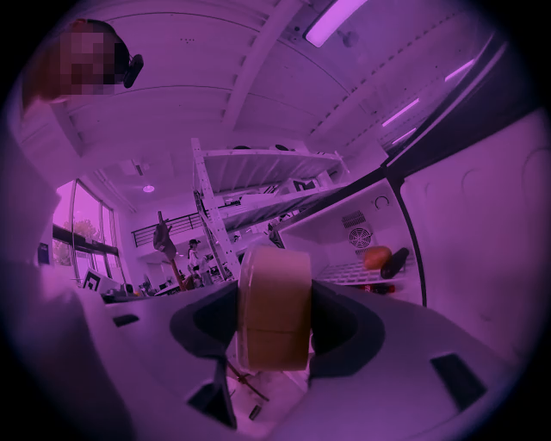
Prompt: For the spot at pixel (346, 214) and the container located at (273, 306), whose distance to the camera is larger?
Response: The spot at pixel (346, 214).

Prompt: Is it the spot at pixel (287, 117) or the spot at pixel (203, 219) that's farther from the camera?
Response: The spot at pixel (287, 117).

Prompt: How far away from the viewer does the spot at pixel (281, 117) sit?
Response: 1.857m.

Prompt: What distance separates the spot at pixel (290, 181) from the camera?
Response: 1.264m.

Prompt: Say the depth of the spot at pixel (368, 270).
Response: 0.341m.

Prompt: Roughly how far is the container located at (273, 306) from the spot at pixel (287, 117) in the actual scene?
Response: 2.563m.

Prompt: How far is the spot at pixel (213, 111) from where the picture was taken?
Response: 1.282m.

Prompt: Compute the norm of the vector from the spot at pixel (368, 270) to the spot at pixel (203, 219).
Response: 1.165m.

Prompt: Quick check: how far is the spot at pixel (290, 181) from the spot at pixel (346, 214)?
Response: 0.880m.

